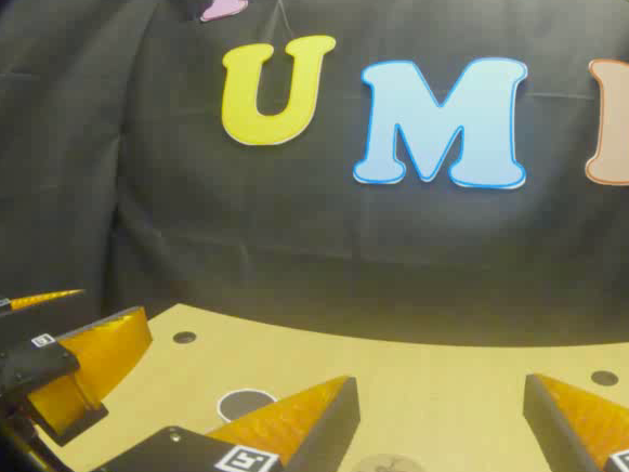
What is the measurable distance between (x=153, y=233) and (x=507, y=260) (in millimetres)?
988

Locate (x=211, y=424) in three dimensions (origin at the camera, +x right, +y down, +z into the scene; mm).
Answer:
(-188, 308, 439)

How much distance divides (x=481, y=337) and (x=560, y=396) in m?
0.678

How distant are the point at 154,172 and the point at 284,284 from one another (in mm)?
559

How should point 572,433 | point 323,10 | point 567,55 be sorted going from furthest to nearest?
point 323,10 → point 567,55 → point 572,433

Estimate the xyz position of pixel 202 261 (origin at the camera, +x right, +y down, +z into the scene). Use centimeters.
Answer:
(-32.6, 7.9, 96.0)

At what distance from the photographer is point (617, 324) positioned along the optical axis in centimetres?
54.4

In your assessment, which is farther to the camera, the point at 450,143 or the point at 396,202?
the point at 396,202

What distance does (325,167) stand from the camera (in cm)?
79.5

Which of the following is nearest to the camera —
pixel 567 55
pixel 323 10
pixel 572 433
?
pixel 572 433

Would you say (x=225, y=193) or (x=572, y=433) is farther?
(x=225, y=193)

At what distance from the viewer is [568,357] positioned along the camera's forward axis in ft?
1.629

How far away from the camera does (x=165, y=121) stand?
94.8cm

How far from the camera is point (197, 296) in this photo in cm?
99.0

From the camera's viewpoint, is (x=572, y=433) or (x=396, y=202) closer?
(x=572, y=433)

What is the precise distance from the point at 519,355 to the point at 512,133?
519mm

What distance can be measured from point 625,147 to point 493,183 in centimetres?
31.6

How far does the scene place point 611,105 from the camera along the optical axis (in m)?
0.481

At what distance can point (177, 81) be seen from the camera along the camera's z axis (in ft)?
3.038

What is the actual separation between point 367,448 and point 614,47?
3.338 ft

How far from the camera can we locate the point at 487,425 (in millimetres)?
386

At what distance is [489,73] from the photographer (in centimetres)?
59.6

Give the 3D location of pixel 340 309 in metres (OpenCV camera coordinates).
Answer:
(0.056, 0.198, 0.827)
